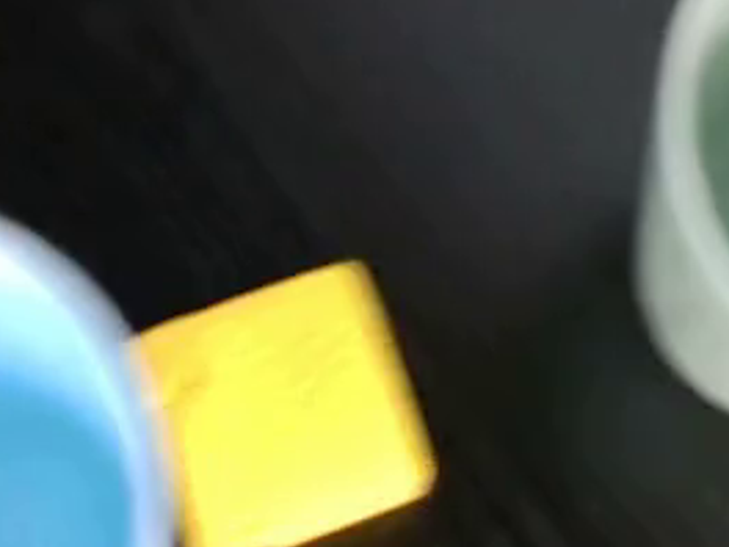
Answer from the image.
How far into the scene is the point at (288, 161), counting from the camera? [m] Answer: 0.317 meters.
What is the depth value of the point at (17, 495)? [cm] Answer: 28.4 centimeters.
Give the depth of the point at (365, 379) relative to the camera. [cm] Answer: 26.2 centimeters.
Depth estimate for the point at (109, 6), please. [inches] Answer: 12.8 inches.
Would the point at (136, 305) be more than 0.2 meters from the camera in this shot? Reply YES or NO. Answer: YES.
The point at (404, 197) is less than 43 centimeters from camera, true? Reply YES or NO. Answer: YES.
